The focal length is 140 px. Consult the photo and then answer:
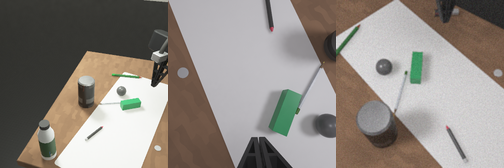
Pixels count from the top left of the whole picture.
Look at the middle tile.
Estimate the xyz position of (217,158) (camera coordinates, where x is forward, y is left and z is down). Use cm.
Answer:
(25.1, 6.6, 14.0)

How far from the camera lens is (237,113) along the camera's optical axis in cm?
26.3

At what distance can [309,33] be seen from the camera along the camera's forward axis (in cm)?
30.0

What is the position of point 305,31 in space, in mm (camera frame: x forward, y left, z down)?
(299, -114, -111)

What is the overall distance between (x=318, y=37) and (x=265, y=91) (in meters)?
0.164

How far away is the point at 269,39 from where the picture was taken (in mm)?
287

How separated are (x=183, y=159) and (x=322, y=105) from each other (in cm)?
28.8

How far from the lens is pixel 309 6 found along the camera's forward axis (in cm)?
30.7

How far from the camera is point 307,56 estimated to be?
29.2cm

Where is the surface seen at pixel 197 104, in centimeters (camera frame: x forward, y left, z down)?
(25.7, 10.6, 4.0)

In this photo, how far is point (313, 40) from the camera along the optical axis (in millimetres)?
299

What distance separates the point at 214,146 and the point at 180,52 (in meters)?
0.197

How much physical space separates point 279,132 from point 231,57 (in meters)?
0.167

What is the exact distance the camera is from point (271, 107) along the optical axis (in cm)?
27.2

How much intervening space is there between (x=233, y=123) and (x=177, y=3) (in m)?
0.274

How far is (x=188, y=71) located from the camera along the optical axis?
26.1 cm

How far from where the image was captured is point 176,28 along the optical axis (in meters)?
0.268
